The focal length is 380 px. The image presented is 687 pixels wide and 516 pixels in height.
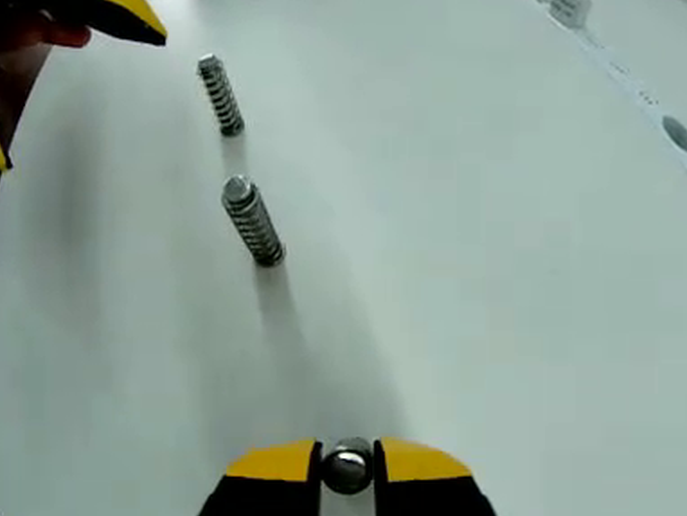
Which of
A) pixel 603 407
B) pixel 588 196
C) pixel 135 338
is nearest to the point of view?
pixel 603 407

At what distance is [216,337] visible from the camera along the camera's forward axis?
0.17 meters

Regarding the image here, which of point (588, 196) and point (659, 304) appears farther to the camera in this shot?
point (588, 196)

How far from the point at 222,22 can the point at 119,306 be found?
0.28 m

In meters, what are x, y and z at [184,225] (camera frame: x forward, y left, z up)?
(0.201, 0.090, 0.019)

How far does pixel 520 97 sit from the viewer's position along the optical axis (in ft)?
0.77

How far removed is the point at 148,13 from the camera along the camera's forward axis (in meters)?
0.15

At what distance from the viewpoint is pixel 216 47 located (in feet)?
0.92

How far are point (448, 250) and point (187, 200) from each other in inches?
5.89

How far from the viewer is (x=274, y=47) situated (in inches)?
10.69

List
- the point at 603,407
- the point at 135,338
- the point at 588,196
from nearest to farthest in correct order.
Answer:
1. the point at 603,407
2. the point at 135,338
3. the point at 588,196

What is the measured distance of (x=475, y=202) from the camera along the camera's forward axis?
0.650 ft

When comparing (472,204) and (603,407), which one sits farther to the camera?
(472,204)

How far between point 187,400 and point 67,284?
11.3 centimetres

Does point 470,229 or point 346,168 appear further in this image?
point 346,168

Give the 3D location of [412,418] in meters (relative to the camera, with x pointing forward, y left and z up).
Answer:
(0.153, -0.030, -0.070)

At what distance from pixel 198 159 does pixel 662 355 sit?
30.5 cm

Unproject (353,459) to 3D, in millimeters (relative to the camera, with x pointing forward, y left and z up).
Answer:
(100, -3, -59)

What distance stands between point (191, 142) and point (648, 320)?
303 millimetres

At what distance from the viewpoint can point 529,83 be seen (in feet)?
0.80

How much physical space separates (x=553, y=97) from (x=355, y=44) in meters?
0.16

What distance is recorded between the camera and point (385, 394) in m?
0.16

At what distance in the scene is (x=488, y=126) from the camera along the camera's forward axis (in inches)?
8.77
